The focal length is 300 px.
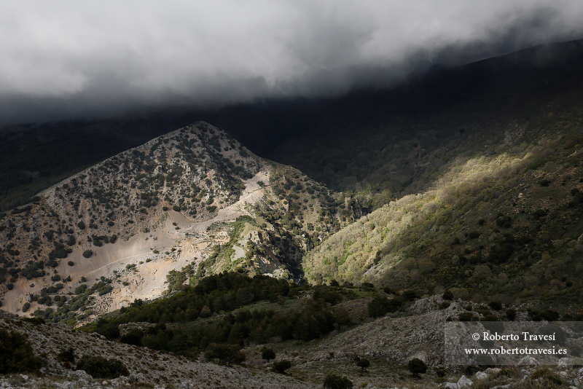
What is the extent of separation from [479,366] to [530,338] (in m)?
8.21

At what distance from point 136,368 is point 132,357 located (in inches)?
198

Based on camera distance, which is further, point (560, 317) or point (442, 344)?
point (560, 317)

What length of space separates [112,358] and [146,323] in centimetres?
4877

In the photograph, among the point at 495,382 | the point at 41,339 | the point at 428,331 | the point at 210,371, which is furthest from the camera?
the point at 428,331

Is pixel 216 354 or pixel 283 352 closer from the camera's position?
pixel 216 354

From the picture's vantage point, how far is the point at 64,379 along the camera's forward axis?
60.5 ft

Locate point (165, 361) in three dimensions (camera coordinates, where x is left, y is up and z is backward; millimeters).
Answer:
(13456, -17799, -32438)

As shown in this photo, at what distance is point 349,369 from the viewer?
118ft

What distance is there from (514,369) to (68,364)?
3108 centimetres

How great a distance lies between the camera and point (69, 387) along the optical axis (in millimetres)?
16344

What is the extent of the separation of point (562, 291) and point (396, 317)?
1359 inches

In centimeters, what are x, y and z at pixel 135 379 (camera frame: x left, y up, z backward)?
(1075, -1275, -2095)

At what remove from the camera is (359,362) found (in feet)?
116

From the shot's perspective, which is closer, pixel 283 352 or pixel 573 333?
pixel 573 333

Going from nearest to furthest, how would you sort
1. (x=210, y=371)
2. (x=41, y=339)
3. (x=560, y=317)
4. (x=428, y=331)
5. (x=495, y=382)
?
(x=495, y=382) < (x=41, y=339) < (x=210, y=371) < (x=428, y=331) < (x=560, y=317)

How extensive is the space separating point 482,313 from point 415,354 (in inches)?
421

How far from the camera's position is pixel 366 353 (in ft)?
133

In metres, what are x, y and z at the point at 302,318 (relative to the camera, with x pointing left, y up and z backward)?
(-2.10, -23.07, -56.59)

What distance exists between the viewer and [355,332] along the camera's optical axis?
49156 millimetres

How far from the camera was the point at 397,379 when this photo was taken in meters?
30.3

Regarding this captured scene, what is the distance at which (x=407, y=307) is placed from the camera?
175 ft

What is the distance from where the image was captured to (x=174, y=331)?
203 feet
